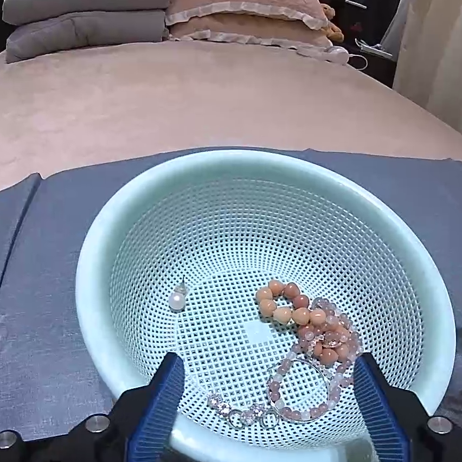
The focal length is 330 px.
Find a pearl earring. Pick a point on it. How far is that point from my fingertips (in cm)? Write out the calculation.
Where the fingertips would meet: at (266, 360), depth: about 13.1 cm
Pearl earring: at (177, 299), depth: about 21.7 cm
Ahead = object depth - fingertip depth = 21.7 - 13.1 = 8.6 cm
Right of the fingertips: about -5.9 cm
Down from the fingertips: about -1.8 cm
Distance = sqrt(ahead^2 + right^2 + down^2) = sqrt(8.6^2 + (-5.9)^2 + (-1.8)^2) = 10.6 cm
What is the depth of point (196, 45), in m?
0.90
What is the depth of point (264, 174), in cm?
23.2
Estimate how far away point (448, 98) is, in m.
1.21
